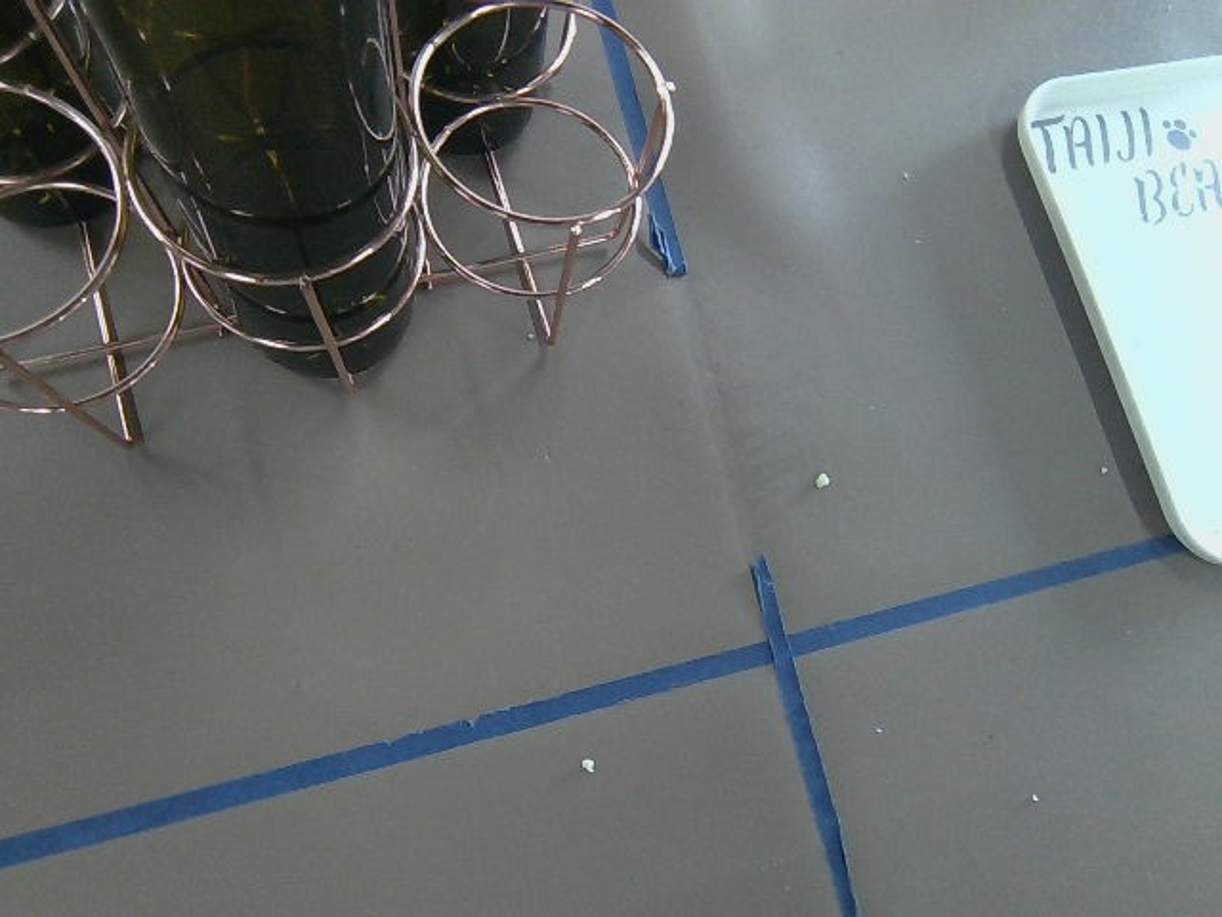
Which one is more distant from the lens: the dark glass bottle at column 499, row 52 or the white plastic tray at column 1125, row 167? white plastic tray
